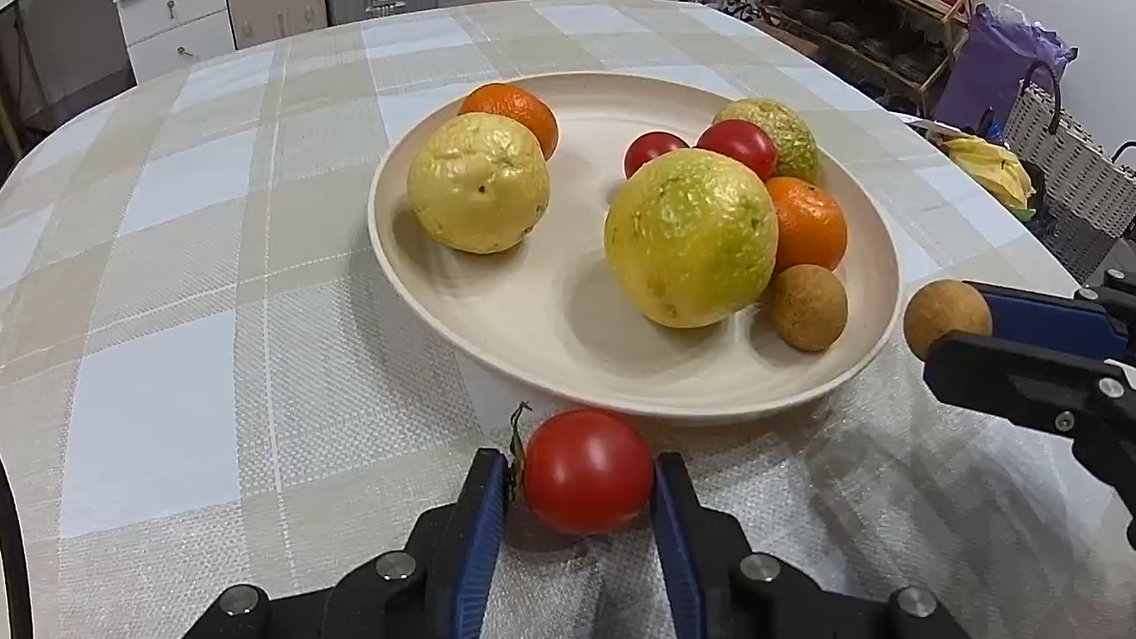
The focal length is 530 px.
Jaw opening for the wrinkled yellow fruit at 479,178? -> approximately 4.5 cm
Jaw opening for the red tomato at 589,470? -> approximately 2.8 cm
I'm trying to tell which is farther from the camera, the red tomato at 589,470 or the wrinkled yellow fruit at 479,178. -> the wrinkled yellow fruit
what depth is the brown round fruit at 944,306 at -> approximately 11.0 cm
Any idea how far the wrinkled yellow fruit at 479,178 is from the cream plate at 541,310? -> approximately 4.6 cm
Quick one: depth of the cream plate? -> approximately 16.9 cm
